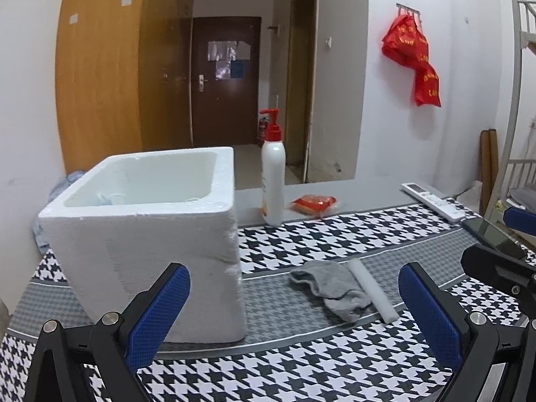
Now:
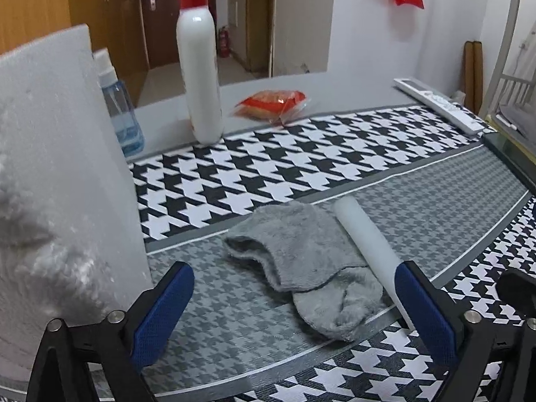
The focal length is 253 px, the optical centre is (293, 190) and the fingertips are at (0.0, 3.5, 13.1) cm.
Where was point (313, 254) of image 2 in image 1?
[335, 283]
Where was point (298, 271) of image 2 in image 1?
[327, 289]
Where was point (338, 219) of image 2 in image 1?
[350, 270]
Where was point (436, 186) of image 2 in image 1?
[415, 256]
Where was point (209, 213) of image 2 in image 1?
[278, 263]
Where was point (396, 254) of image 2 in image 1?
[381, 289]
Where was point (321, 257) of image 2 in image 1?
[339, 285]
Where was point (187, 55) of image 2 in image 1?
[268, 171]
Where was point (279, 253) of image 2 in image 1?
[319, 280]
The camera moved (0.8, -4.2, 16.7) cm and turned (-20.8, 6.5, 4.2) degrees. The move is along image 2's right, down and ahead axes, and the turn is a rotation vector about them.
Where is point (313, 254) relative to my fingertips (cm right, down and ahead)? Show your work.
Match in image 1: (335, 283)
Lens distortion: too large to triangulate
Depth ≈ 16.1 cm
Right of the camera = (x − centre x) × depth / focal length = (313 − 293) × 16.1 / 253 = 1.3 cm
Down from the camera = (y − centre y) × depth / focal length = (254 − 190) × 16.1 / 253 = 4.1 cm
From the fingertips = (right, down, depth) − fingertips = (1.3, 4.1, 16.1) − (0.0, 3.5, 13.1) = (1.3, 0.6, 3.0) cm
Would the fingertips close on that exact spot? no
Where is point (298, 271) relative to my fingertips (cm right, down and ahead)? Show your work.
Match in image 1: (327, 289)
Lens distortion: too large to triangulate
Depth ≈ 14.9 cm
Right of the camera = (x − centre x) × depth / focal length = (298 − 293) × 14.9 / 253 = 0.3 cm
Down from the camera = (y − centre y) × depth / focal length = (271 − 190) × 14.9 / 253 = 4.8 cm
From the fingertips = (right, down, depth) − fingertips = (0.3, 4.8, 14.9) − (0.0, 3.5, 13.1) = (0.3, 1.3, 1.8) cm
Would the fingertips close on that exact spot? no
